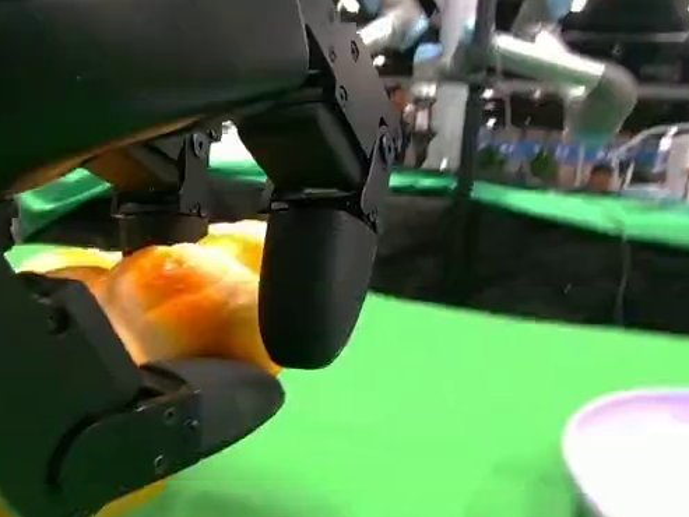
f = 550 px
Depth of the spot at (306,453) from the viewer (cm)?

22.8

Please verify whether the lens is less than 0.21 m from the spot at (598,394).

no

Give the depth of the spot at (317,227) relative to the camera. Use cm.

11.8

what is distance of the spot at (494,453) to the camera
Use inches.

9.5

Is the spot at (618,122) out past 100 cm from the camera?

yes

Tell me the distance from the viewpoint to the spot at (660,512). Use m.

0.198

